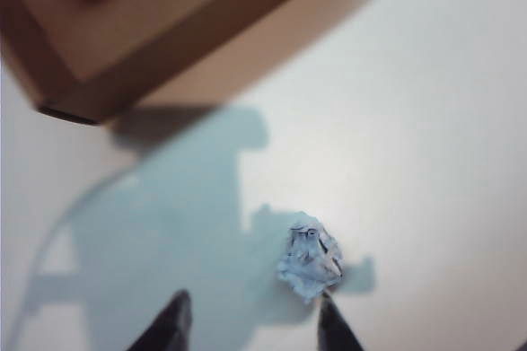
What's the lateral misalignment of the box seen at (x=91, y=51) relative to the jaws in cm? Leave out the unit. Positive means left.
+11.3

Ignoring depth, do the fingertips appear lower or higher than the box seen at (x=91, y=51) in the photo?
lower

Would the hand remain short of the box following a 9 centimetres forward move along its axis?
yes

